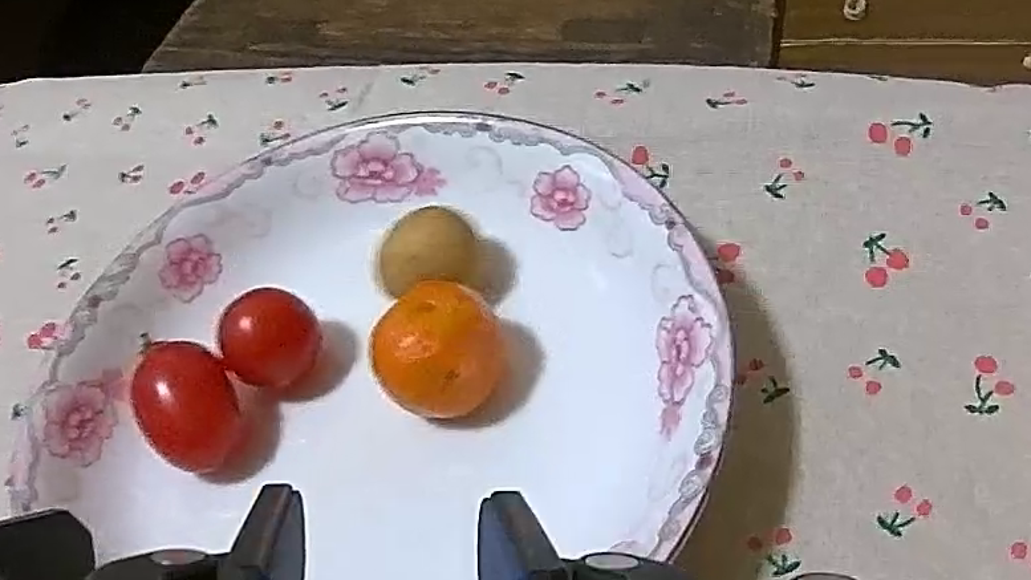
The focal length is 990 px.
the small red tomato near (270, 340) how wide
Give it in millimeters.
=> About 29mm.
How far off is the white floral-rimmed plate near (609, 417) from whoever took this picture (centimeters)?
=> About 23.8cm.
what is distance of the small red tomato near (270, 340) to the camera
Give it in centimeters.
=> About 26.5cm.
